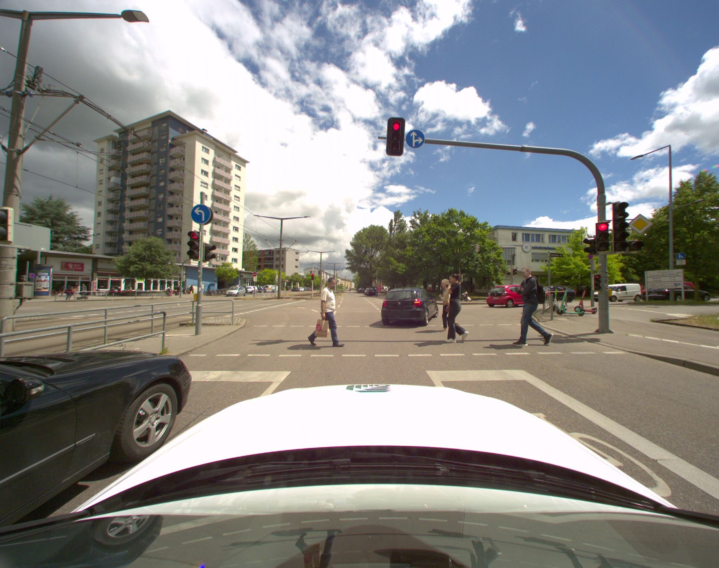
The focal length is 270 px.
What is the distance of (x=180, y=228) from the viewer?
61378 millimetres

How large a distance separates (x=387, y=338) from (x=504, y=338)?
10.5 ft

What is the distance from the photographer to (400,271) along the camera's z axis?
42.2m

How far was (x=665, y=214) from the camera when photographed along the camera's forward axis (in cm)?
1867

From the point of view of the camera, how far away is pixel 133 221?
66777 mm

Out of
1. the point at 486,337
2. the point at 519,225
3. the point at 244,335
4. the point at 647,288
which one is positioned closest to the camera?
the point at 486,337

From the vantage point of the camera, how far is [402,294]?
36.9 ft

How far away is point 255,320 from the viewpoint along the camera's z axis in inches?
455

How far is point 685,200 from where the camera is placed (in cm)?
1721

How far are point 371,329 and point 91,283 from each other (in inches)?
2405

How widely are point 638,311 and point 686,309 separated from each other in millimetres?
2931

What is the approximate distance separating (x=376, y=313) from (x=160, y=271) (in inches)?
1700

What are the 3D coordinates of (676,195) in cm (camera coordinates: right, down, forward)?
(2126, -582, 1833)

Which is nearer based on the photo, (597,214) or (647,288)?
(597,214)

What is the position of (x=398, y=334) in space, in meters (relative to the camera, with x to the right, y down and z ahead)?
(1.04, 1.56, 8.20)

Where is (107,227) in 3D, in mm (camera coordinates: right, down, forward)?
(-66082, -14059, 69066)

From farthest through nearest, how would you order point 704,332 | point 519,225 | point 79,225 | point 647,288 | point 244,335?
point 79,225
point 519,225
point 647,288
point 704,332
point 244,335

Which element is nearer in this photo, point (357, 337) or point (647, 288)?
point (357, 337)

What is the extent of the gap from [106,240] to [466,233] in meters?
84.0

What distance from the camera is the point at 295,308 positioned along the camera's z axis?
59.2 feet

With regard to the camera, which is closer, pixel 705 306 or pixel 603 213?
pixel 603 213

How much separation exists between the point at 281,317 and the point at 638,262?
5418 cm

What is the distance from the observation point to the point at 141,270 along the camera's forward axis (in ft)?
135
